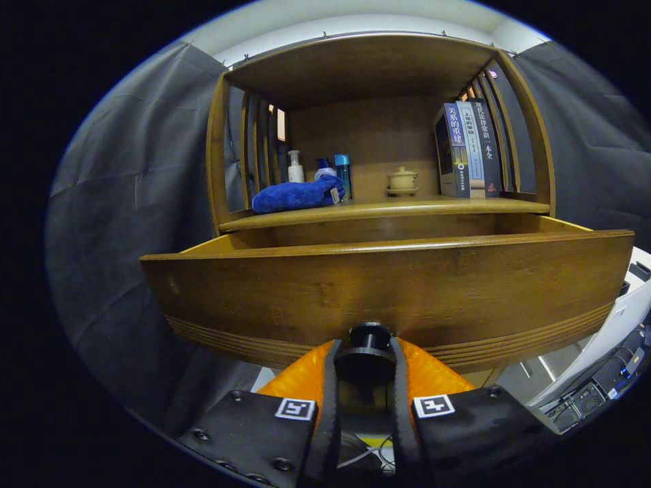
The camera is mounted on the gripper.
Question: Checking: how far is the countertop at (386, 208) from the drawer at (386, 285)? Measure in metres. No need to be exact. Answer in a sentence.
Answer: A string stretched from the countertop at (386, 208) to the drawer at (386, 285) would measure 0.19 m.

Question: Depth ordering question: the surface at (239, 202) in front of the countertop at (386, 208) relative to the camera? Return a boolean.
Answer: false

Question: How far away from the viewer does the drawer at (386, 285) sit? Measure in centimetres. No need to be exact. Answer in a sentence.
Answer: The z-distance from the camera to the drawer at (386, 285) is 13 cm.

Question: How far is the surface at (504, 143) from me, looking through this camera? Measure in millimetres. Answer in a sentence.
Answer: From the viewpoint of this photo, the surface at (504, 143) is 289 mm away.

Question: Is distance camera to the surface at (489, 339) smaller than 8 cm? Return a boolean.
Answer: false

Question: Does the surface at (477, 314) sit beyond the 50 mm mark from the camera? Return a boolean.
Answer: true

